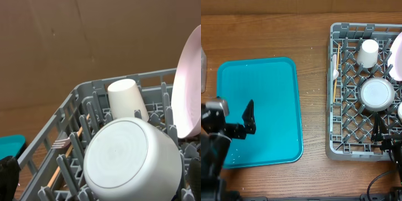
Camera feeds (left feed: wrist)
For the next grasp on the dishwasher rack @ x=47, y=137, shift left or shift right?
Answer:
Left
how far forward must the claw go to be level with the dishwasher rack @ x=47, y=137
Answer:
Approximately 7.5 inches
